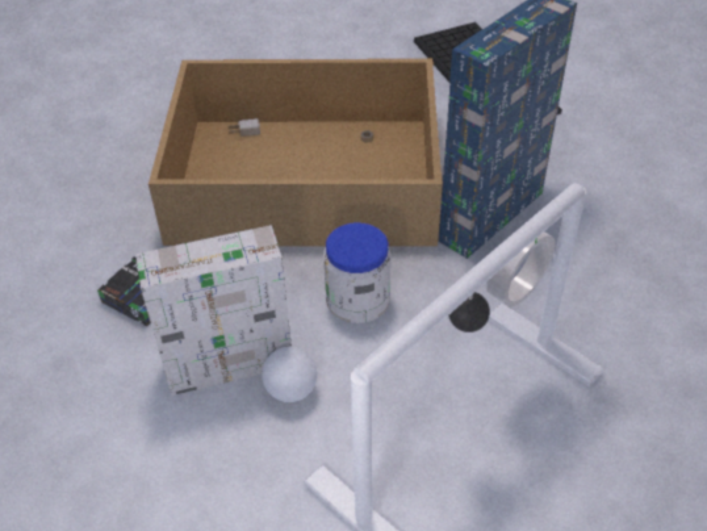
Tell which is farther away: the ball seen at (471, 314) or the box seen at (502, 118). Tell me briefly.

The box sits farther back.

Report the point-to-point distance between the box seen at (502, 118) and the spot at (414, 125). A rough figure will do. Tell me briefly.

Roughly 0.4 metres in a straight line.

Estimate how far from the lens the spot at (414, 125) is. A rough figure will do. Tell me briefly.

Its depth is about 1.5 metres.

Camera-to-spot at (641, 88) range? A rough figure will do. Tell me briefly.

Its depth is about 1.5 metres.

